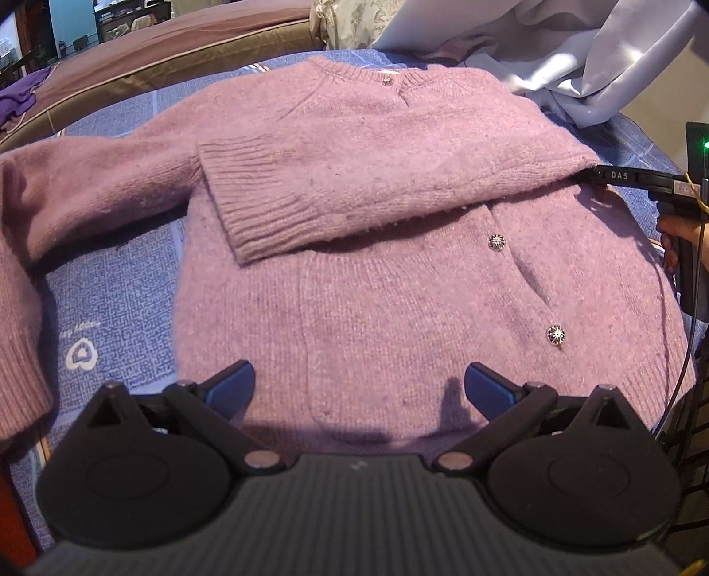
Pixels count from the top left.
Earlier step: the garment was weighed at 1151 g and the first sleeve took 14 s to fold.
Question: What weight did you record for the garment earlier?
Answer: The garment's recorded weight was 1151 g.

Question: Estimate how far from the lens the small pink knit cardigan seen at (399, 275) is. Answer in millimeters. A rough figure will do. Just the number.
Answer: 206

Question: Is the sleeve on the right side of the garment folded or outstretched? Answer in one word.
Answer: Folded

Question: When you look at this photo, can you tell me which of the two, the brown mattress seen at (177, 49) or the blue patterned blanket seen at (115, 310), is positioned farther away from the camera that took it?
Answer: brown mattress

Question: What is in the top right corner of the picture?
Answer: It is a draped piece of shiny, pale lavender fabric.

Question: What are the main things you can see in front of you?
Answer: Pink cardigan, blue patterned cloth, black grippers, a hand

